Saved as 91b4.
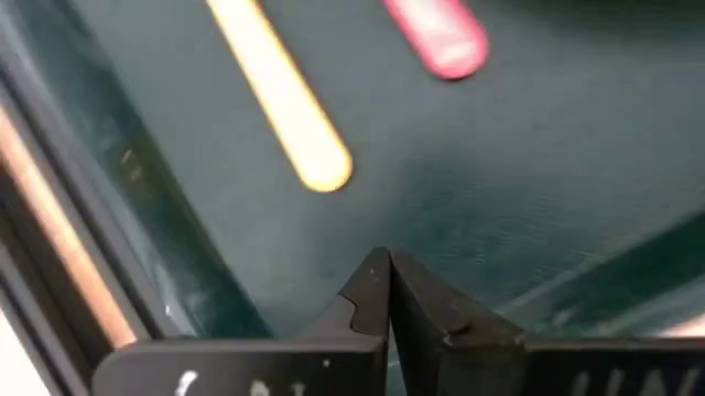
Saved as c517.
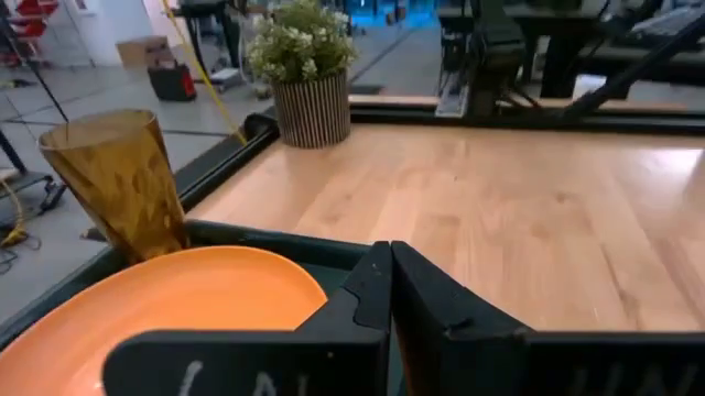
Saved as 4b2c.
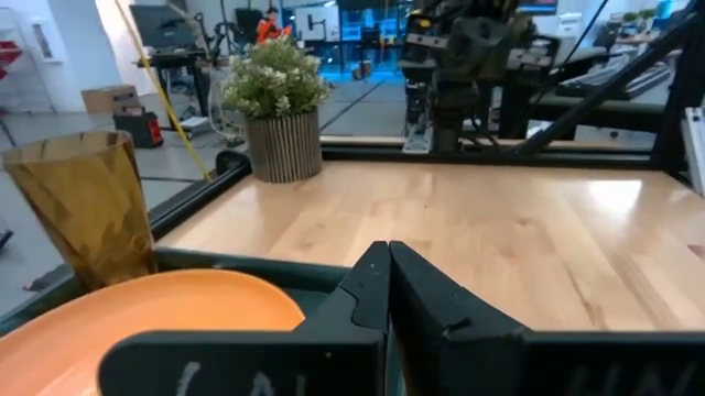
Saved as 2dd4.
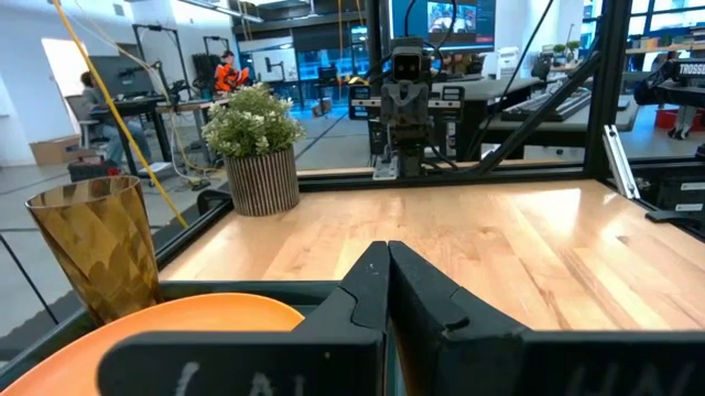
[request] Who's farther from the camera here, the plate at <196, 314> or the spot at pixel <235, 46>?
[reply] The spot at pixel <235, 46>.
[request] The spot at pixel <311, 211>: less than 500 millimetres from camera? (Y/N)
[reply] N.
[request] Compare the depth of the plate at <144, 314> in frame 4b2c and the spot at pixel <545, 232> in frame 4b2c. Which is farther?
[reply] The spot at pixel <545, 232> in frame 4b2c.
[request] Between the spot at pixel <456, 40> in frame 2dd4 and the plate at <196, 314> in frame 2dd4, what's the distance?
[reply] About 1355 millimetres.
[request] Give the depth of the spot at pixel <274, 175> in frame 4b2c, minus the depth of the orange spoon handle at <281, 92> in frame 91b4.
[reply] 492 millimetres.
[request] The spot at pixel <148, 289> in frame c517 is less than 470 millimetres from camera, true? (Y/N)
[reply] Y.
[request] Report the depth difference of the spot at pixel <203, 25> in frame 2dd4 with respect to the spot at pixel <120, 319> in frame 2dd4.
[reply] About 5030 millimetres.
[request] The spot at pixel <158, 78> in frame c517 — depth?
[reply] About 4210 millimetres.
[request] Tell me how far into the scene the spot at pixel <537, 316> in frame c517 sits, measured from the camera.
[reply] About 301 millimetres.
